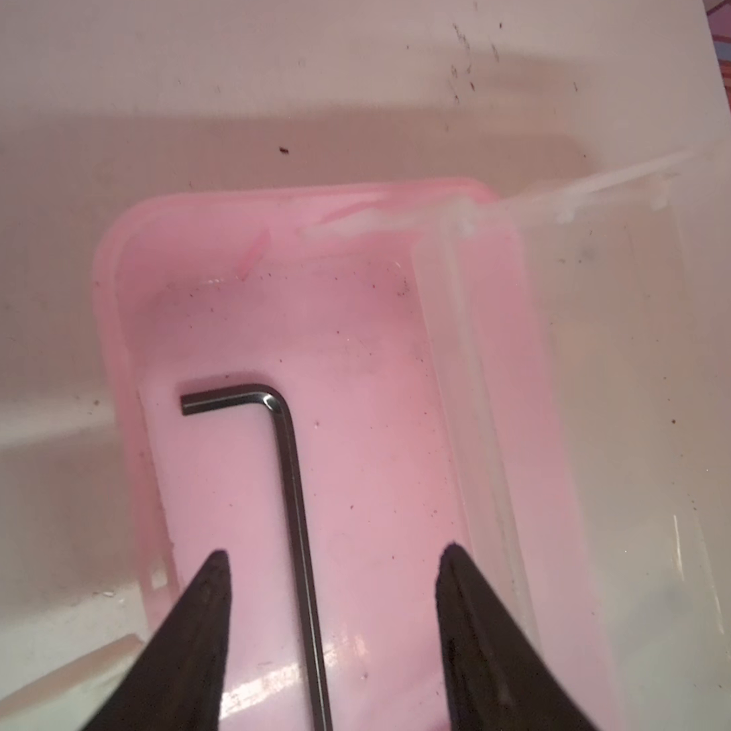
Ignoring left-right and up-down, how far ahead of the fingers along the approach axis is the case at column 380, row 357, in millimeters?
Around 134 millimeters to go.
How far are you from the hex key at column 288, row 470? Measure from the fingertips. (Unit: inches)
It measures 4.2 inches.
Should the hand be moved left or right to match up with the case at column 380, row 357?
Right!
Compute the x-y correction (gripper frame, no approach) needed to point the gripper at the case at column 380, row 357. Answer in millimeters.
Go 27 millimeters to the right and 30 millimeters down.
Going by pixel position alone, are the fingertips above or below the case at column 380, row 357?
The fingertips appear below the case at column 380, row 357 in the picture.
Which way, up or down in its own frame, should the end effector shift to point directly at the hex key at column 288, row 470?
Move down.
